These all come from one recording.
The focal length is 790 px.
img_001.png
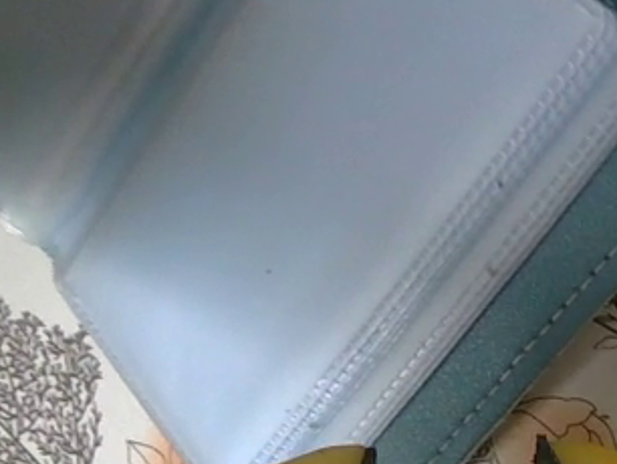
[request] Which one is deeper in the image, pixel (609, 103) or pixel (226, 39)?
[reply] pixel (226, 39)
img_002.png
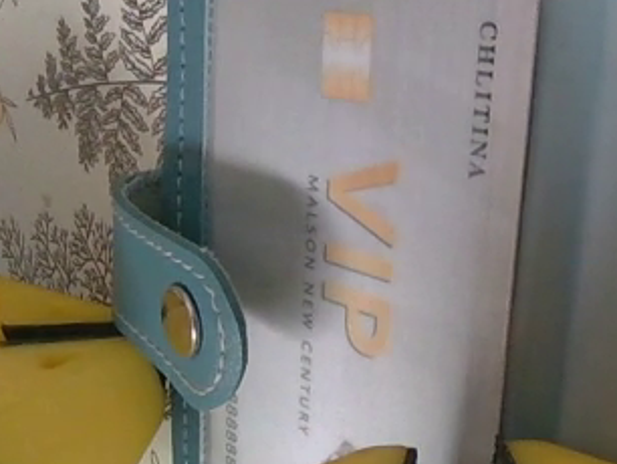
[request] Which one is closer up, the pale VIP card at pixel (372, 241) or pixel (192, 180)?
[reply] the pale VIP card at pixel (372, 241)
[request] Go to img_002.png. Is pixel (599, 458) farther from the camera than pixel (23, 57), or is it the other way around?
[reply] pixel (23, 57)
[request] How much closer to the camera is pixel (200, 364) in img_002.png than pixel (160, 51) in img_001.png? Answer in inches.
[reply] 1.3 inches
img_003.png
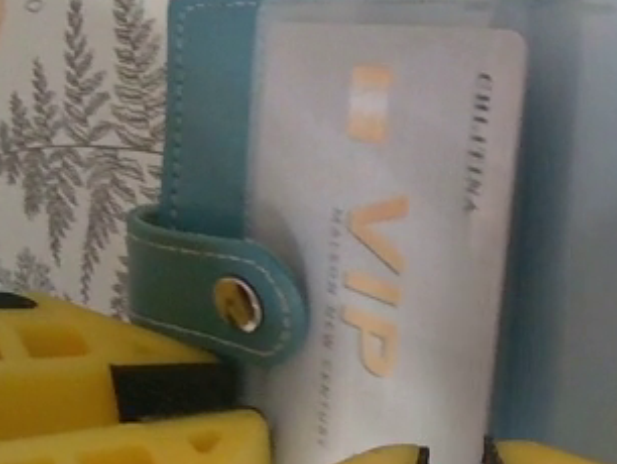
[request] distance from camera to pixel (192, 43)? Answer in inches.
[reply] 6.0 inches
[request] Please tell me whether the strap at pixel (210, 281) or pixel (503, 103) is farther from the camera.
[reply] the strap at pixel (210, 281)
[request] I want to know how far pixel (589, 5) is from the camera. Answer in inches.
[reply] 4.0 inches
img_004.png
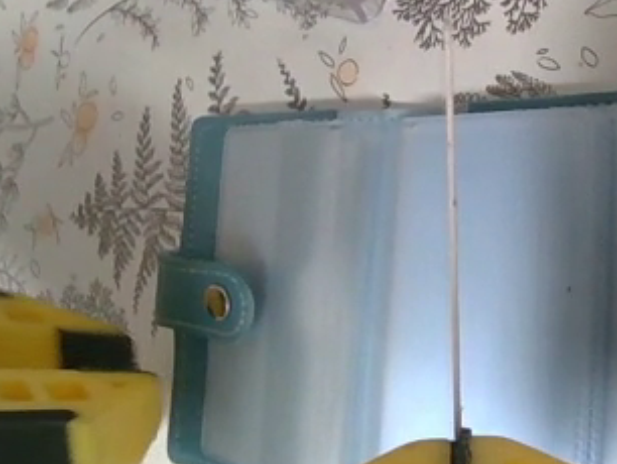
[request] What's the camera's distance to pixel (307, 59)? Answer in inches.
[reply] 9.0 inches
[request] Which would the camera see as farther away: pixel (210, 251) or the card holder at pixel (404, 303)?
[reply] pixel (210, 251)
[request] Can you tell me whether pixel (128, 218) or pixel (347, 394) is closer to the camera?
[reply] pixel (347, 394)
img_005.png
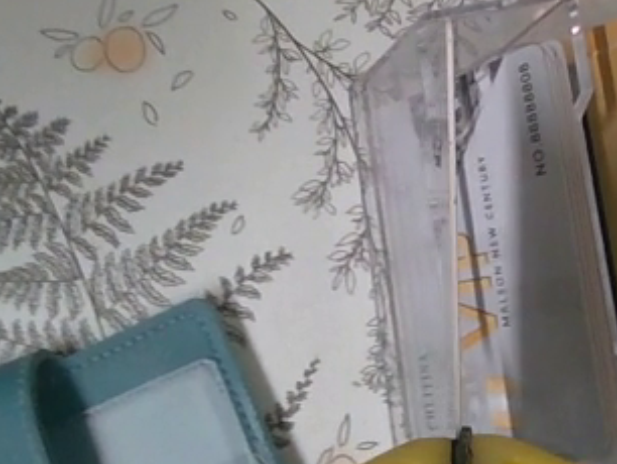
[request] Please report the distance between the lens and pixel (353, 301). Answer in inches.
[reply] 8.2 inches
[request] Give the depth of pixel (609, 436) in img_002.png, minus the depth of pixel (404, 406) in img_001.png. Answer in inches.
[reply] -1.1 inches
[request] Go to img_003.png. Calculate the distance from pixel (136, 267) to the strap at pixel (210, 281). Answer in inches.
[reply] 0.9 inches
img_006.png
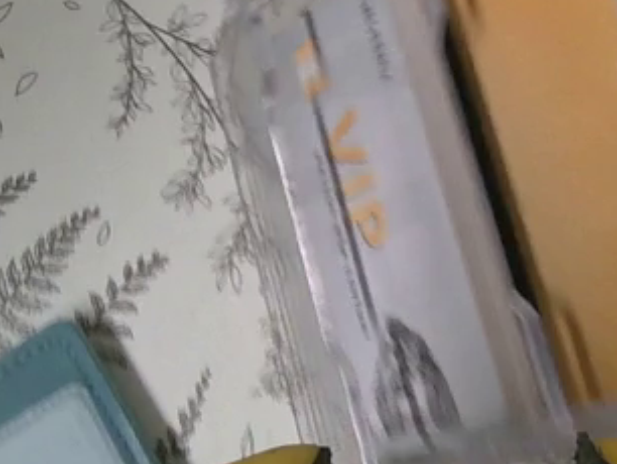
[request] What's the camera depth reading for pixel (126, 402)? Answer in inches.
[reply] 7.4 inches
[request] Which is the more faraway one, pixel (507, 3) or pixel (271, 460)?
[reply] pixel (507, 3)
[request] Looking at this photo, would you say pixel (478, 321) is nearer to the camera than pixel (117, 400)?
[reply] yes
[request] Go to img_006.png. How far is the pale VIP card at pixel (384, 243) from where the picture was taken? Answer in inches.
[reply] 5.8 inches
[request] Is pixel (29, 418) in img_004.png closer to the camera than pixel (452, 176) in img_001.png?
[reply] no
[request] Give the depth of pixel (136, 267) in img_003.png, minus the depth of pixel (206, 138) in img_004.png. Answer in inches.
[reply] -3.6 inches
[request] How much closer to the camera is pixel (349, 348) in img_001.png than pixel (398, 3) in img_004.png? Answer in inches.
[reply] 3.5 inches
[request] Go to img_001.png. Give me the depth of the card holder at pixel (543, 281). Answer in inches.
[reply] 4.1 inches
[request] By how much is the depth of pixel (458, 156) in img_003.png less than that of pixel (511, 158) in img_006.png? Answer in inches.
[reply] 1.5 inches
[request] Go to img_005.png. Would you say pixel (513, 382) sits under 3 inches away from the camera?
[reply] no
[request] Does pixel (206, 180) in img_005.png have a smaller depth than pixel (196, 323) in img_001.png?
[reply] no
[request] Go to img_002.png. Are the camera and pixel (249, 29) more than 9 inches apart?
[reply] no
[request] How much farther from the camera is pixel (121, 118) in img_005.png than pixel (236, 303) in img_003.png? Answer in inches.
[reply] 3.4 inches
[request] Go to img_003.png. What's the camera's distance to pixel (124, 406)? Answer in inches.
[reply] 5.5 inches
